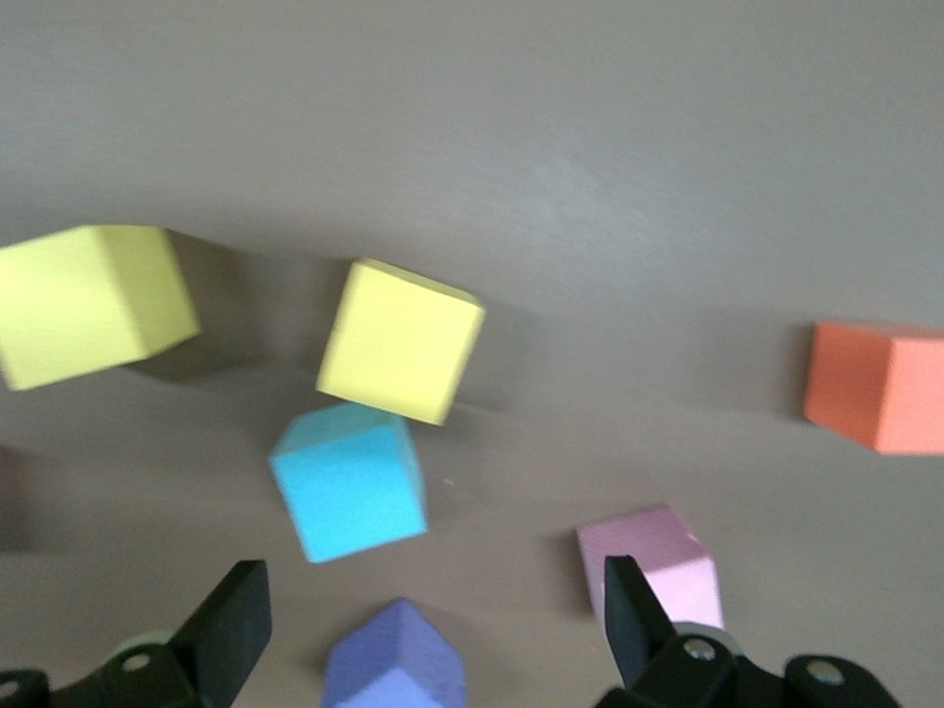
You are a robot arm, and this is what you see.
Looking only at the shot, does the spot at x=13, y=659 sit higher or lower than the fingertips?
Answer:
In the shot, the spot at x=13, y=659 appears lower than the fingertips.
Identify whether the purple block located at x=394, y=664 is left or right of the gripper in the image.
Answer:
Left, as far as I can tell.
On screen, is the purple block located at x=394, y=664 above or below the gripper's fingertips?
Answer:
In the frame, the purple block located at x=394, y=664 is below the gripper's fingertips.
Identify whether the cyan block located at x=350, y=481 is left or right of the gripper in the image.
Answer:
Left, as far as I can tell.
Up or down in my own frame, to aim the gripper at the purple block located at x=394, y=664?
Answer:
The gripper should go down.
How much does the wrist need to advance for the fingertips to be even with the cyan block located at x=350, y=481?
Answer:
The cyan block located at x=350, y=481 is 10.7 centimetres ahead.
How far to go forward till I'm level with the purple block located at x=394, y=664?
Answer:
12.9 centimetres along the approach axis.
